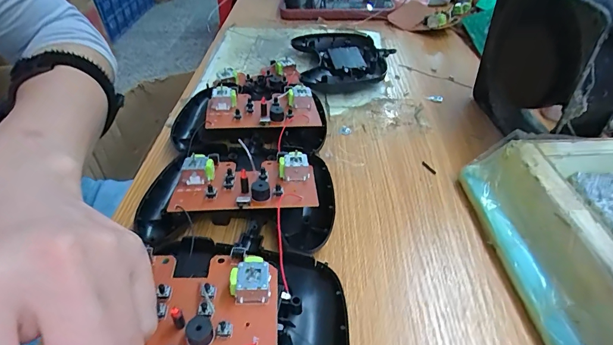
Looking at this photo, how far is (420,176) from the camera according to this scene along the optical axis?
0.944 ft

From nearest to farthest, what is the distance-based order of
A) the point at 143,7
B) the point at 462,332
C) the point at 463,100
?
1. the point at 462,332
2. the point at 463,100
3. the point at 143,7

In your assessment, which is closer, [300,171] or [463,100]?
[300,171]

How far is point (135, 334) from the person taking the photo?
135mm

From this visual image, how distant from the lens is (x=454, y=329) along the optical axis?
0.198 metres

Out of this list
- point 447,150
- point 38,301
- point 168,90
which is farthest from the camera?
point 168,90

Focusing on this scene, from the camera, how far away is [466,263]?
229 mm

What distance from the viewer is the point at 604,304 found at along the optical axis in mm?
173

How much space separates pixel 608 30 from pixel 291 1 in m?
0.477

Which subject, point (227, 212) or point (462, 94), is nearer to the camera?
point (227, 212)

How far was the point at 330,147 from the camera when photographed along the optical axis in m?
0.312

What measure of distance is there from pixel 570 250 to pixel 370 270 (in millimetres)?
106

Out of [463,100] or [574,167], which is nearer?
[574,167]

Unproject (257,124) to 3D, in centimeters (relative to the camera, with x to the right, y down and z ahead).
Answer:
(-4.0, -3.9, 30.0)

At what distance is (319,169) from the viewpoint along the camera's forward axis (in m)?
0.267

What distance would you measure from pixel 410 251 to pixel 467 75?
263mm

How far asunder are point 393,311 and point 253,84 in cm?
25.2

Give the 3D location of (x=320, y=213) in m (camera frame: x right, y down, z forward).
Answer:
(0.009, 0.027, 0.240)

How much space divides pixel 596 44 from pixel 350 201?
17.7 centimetres

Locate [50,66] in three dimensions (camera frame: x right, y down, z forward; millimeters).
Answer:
(-172, -72, 251)

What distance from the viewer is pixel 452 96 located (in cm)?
39.2

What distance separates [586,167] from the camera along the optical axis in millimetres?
247

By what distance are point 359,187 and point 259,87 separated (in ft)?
0.491
